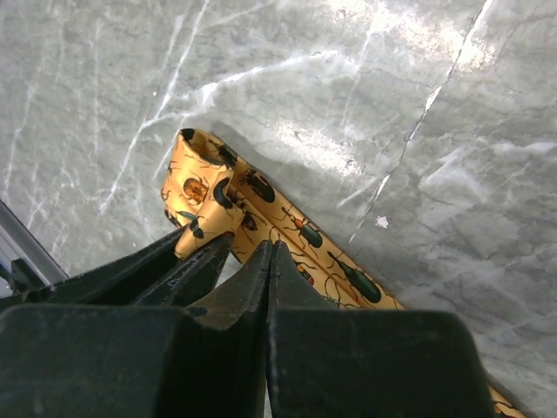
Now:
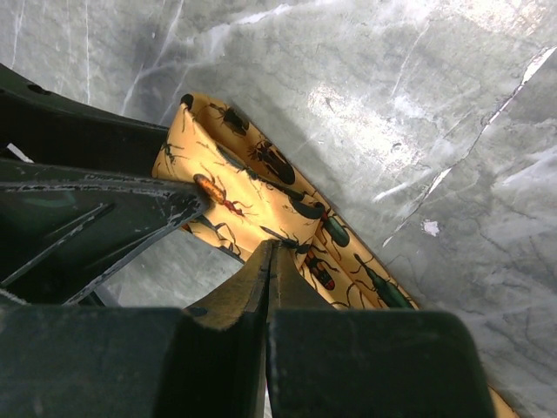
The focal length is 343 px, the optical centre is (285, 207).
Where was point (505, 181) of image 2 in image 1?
[426, 180]
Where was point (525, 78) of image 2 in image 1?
[426, 107]
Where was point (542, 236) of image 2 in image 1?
[458, 217]
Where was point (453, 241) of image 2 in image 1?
[399, 230]
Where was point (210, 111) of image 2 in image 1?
[208, 145]
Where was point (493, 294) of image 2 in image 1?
[434, 267]
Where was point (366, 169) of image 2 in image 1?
[330, 182]
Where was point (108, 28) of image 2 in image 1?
[115, 90]
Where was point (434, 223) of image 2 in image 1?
[384, 218]
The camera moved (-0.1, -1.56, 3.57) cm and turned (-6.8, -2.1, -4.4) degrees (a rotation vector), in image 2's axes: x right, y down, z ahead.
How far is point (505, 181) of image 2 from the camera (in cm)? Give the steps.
Same point in image 1: (426, 180)
Lens distortion: small
Without the rotation = (426, 180) rotated by (6.8, 2.1, 4.4) degrees = (446, 150)
Shift in x = 446 - 505 = -59 px
Pixels from centre = 446 - 285 = 161 px
Depth = (focal length · move right - pixels from centre · move ahead) / shift = (343 · (-0.1) - 161 · 3.57) / (-59) = (-34.3 - 574.77) / (-59) = -609.07 / (-59) = 10.3 cm
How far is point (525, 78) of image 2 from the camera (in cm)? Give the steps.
Same point in image 1: (426, 107)
Lens distortion: small
Without the rotation = (426, 107) rotated by (6.8, 2.1, 4.4) degrees = (457, 71)
Shift in x = 457 - 525 = -68 px
Pixels from centre = 457 - 285 = 172 px
Depth = (focal length · move right - pixels from centre · move ahead) / shift = (343 · (-0.1) - 172 · 3.57) / (-68) = (-34.3 - 614.04) / (-68) = -648.34 / (-68) = 9.5 cm
